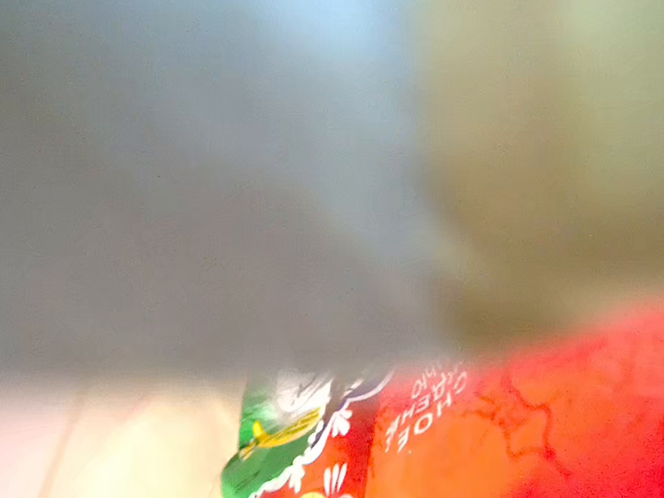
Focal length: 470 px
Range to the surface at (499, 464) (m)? 0.096 m.
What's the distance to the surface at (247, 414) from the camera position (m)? 0.201 m.
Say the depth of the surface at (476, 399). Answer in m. 0.117 m.
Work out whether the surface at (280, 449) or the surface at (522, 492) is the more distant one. The surface at (280, 449).
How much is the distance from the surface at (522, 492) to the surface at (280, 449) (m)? 0.106 m.
